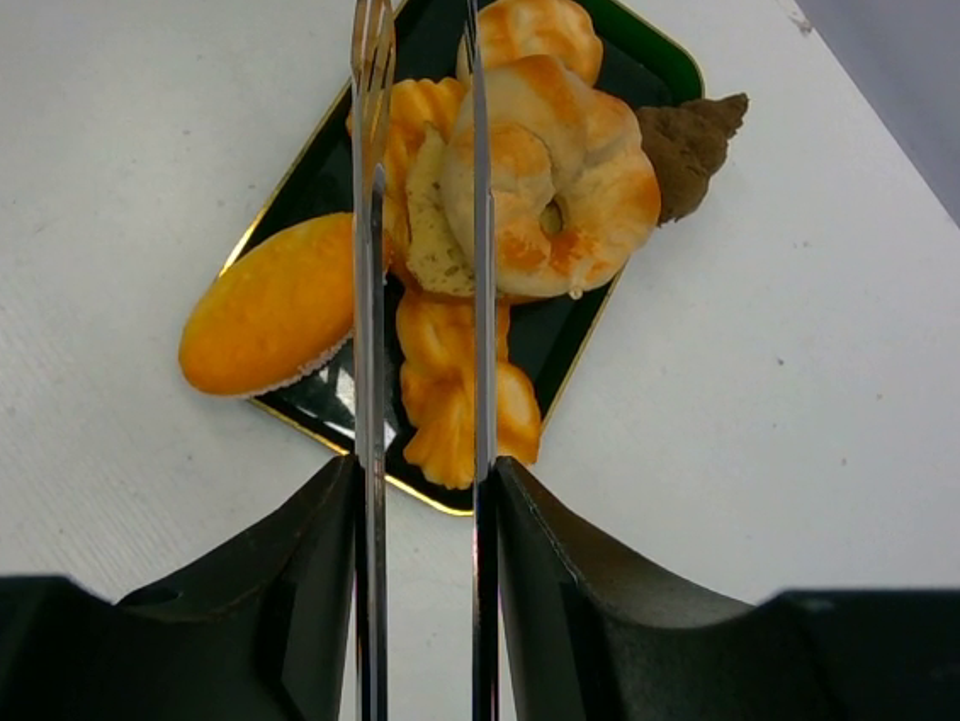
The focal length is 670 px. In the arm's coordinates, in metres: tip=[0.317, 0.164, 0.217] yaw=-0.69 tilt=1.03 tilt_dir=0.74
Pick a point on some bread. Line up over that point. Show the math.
Bread: at (553, 182)
Going straight down, the gripper lands at: (335, 452)
Error right in the picture ≈ 0.084 m
Error up in the picture ≈ 0.118 m
Picture right, in the arm's axes = (cos(yaw), sin(yaw)) = (cos(-0.69), sin(-0.69)) = (0.771, -0.637)
Picture up, in the arm's axes = (-sin(yaw), cos(yaw)) = (0.637, 0.771)
Move = error right × picture right + error up × picture up = 0.084 × (0.771, -0.637) + 0.118 × (0.637, 0.771) = (0.140, 0.037) m
Goal = tip + move = (0.317, 0.164) + (0.140, 0.037) = (0.457, 0.201) m
Distance to move = √(0.140² + 0.037²) = 0.145 m
Lined up before moving (within 0.02 m)? 0.145 ≥ 0.02, so no
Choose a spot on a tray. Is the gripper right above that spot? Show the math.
Tray: at (621, 50)
Going straight down, the gripper lands at: (335, 452)
Error right in the picture ≈ 0.170 m
Error up in the picture ≈ 0.251 m
Picture right, in the arm's axes = (cos(yaw), sin(yaw)) = (cos(-0.69), sin(-0.69)) = (0.771, -0.637)
Picture up, in the arm's axes = (-sin(yaw), cos(yaw)) = (0.637, 0.771)
Move = error right × picture right + error up × picture up = 0.170 × (0.771, -0.637) + 0.251 × (0.637, 0.771) = (0.291, 0.085) m
Goal = tip + move = (0.317, 0.164) + (0.291, 0.085) = (0.608, 0.249) m
Distance to move = √(0.291² + 0.085²) = 0.303 m
Lined up (within 0.02 m)? 0.303 ≥ 0.02, so no
